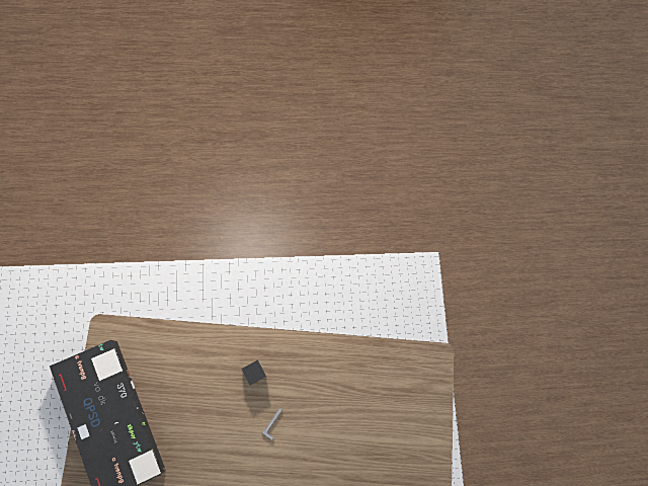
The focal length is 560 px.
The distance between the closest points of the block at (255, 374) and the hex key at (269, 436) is 2.4 in.
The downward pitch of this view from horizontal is 75 degrees.
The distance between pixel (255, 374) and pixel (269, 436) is 4.6 in.
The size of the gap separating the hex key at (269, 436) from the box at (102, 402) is 7.0 in.
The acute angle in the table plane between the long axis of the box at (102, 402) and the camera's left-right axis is 65 degrees.
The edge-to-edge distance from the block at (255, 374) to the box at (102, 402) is 7.4 in.
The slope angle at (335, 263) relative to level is 0 degrees.
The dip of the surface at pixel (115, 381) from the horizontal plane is 0 degrees.
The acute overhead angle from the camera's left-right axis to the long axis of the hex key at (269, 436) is 55 degrees.
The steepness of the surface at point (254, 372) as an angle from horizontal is 0 degrees.
